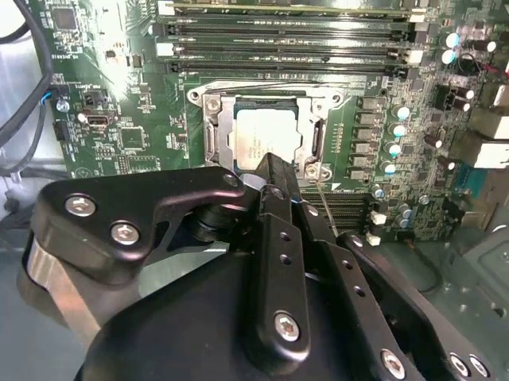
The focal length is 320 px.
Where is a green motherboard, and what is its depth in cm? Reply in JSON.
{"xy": [332, 85], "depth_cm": 20.9}
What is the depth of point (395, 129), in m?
0.217
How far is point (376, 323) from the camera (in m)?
0.074
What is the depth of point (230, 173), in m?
0.117
